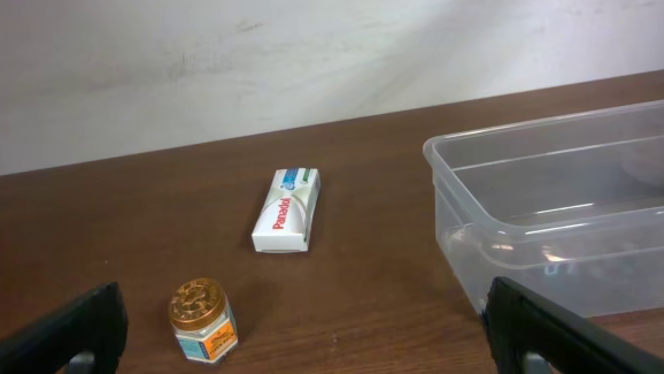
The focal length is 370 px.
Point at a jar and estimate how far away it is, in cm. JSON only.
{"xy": [201, 317], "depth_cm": 24.7}
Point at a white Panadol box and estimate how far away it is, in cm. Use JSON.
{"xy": [280, 235], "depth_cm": 35.0}
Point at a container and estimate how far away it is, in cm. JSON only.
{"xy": [556, 206], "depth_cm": 35.0}
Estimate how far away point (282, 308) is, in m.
0.305
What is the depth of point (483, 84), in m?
0.615
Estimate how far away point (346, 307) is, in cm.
29.8
